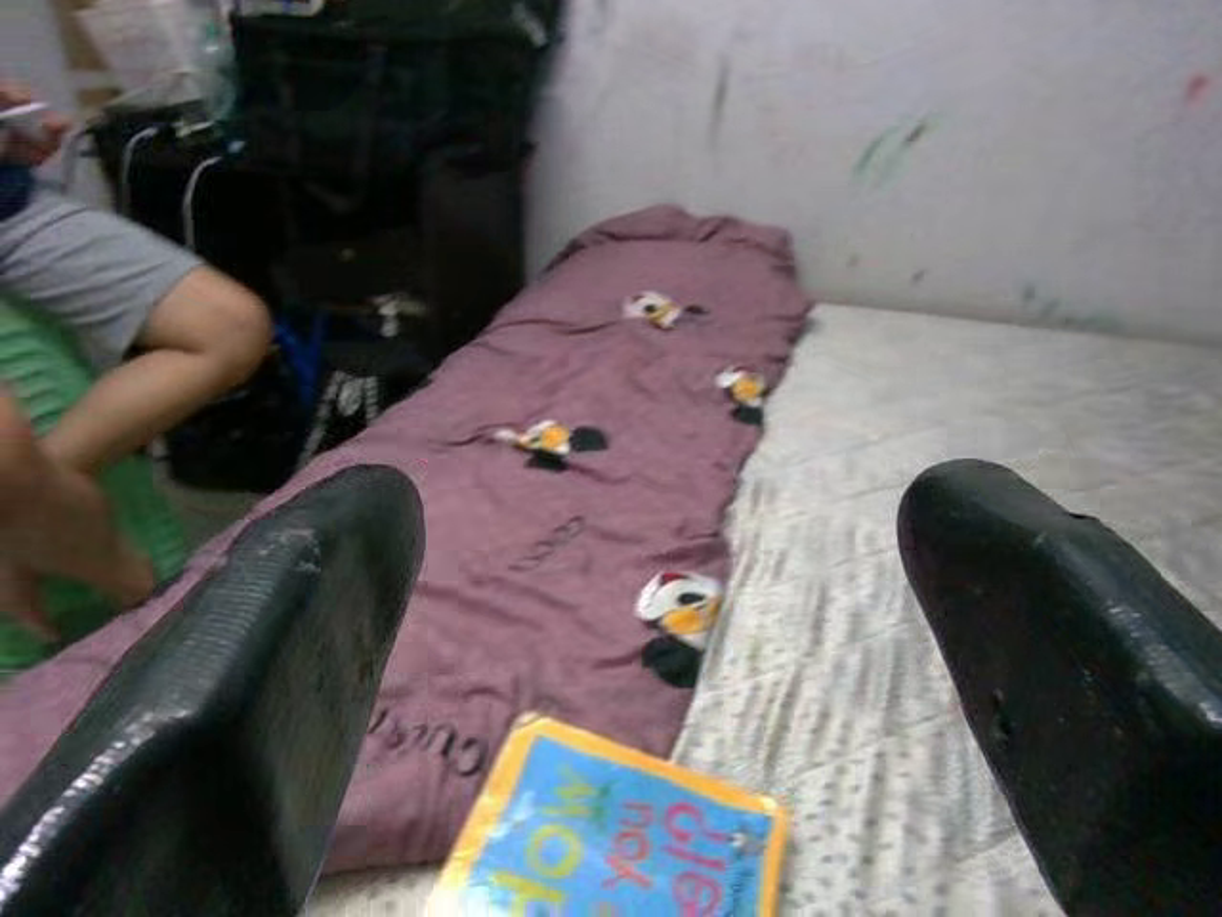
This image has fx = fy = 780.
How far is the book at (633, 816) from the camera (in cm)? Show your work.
Real size ≈ 19.6 cm
Edges: (468, 816), (787, 816)
Size in pixels = 787 - 468 = 319 px
Depth = focal length · real size / size in pixels = 780 · 19.6 / 319 = 47.9 cm
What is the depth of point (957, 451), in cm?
94.0
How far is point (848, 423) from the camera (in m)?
1.007
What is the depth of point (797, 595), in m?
0.708
